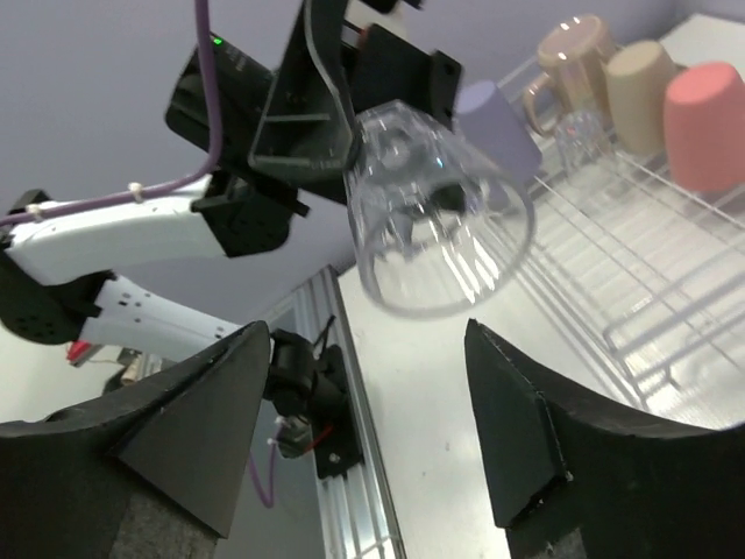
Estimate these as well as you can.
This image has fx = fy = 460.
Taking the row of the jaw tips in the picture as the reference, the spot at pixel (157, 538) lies below it.
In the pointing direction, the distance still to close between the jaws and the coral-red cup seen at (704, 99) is 29.2 centimetres.
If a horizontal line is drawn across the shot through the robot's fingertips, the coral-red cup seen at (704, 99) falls above it.
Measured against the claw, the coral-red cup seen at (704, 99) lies right.
